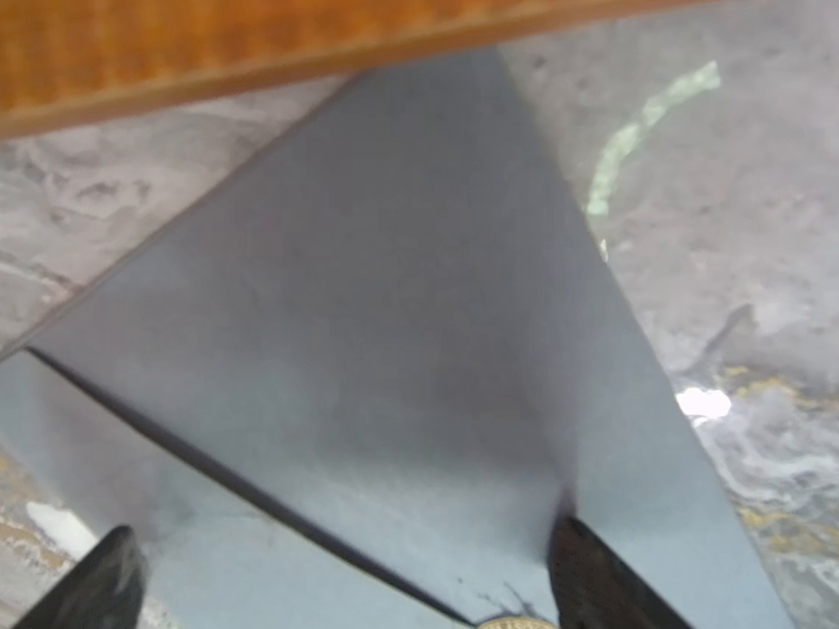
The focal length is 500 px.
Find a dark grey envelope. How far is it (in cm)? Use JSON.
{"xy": [365, 345], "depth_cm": 8.6}
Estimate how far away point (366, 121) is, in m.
0.074
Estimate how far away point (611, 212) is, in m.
0.075
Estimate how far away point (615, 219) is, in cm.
7.6
